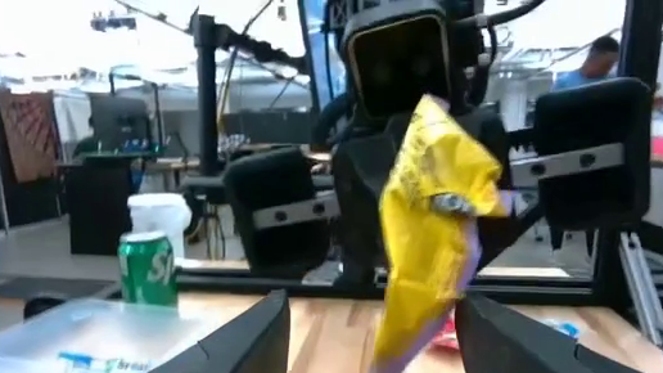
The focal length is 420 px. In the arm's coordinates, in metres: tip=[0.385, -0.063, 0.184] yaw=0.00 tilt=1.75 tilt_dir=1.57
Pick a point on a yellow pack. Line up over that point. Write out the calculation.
Yellow pack: at (445, 165)
Going straight down, the gripper lands at: (374, 308)
Error right in the picture ≈ 0.016 m
Error up in the picture ≈ -0.003 m
Picture right, in the arm's axes = (cos(yaw), sin(yaw)) = (cos(0.00), sin(0.00)) = (1.000, 0.000)
Picture up, in the arm's axes = (-sin(yaw), cos(yaw)) = (0.000, 1.000)
Move = error right * picture right + error up * picture up = 0.016 * (1.000, 0.000) + (-0.003) * (0.000, 1.000) = (0.016, -0.003) m
Goal = tip + move = (0.385, -0.063) + (0.016, -0.003) = (0.401, -0.066) m
Length of the move = sqrt(0.016^2 + (-0.003)^2) = 0.016 m
Already lined up (within 0.02 m)? 0.016 < 0.02, so yes
